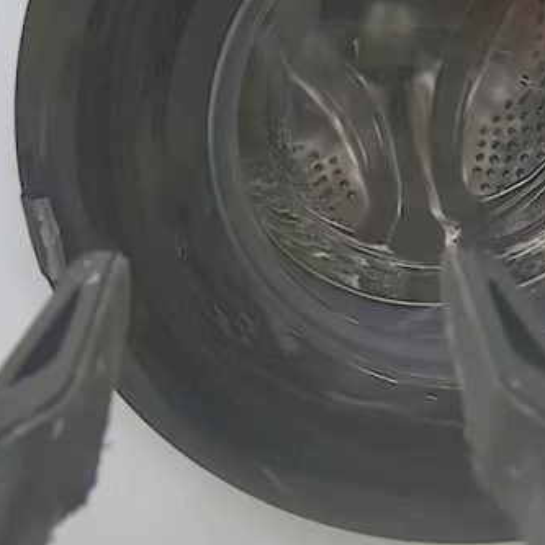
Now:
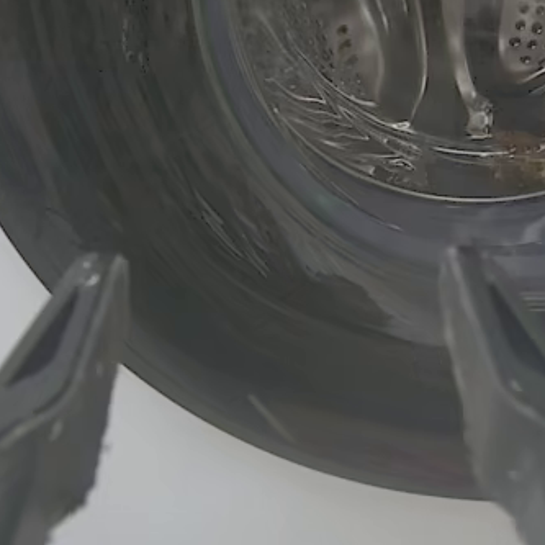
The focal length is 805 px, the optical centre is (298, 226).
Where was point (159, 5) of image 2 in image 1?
[187, 166]
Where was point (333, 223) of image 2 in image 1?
[315, 319]
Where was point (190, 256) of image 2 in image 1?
[207, 344]
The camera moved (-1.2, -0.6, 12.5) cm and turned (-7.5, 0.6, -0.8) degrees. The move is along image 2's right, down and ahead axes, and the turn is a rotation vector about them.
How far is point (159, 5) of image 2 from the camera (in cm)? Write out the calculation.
In image 1: (187, 166)
Lens distortion: small
With the camera's turn undone = (187, 166) rotated by (7.5, -0.6, 0.8) degrees = (178, 57)
Parallax in y = 57 − 5 = 52 px
Pixels from centre = 57 − 226 = -169 px
Depth = (focal length × move down − pixels from centre × move ahead) / parallax = (805 × (-0.6) − (-169) × 12.5) / 52 = (-483 − (-2112.5)) / 52 = 1629.5 / 52 = 31.3 cm
